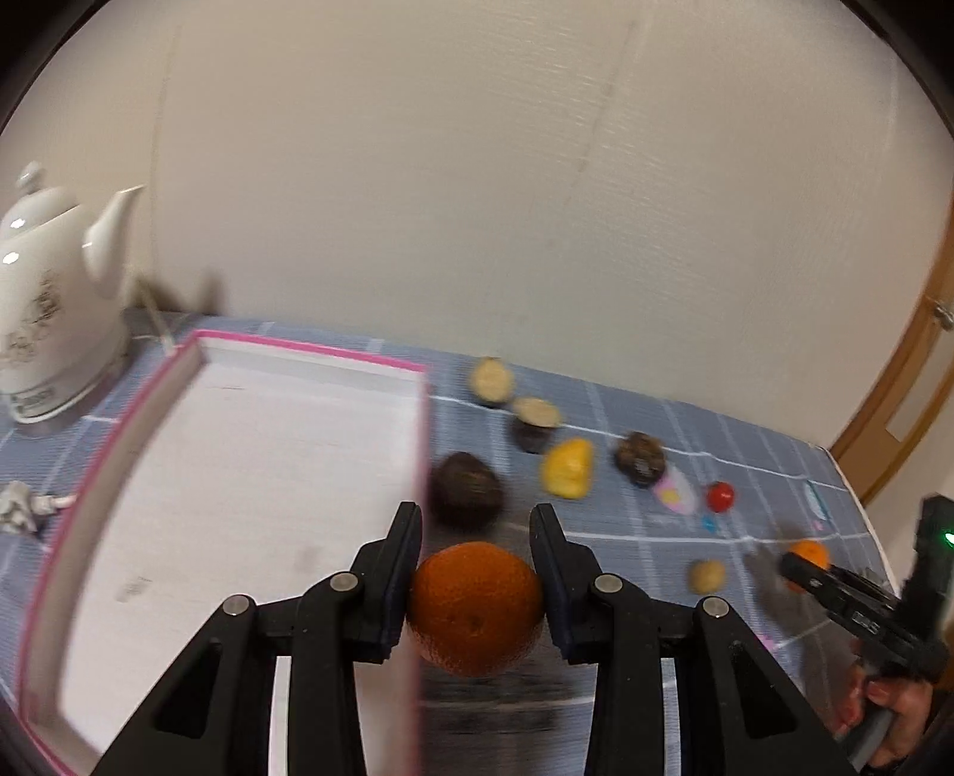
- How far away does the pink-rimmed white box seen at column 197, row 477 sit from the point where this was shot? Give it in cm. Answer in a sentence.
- From the lens, the pink-rimmed white box seen at column 197, row 477 is about 16.8 cm away.
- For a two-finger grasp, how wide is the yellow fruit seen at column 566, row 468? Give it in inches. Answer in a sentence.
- A gripper closing on the yellow fruit seen at column 566, row 468 needs an opening of about 1.4 in.
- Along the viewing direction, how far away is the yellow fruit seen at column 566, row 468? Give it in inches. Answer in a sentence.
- The yellow fruit seen at column 566, row 468 sits 9.2 in from the camera.
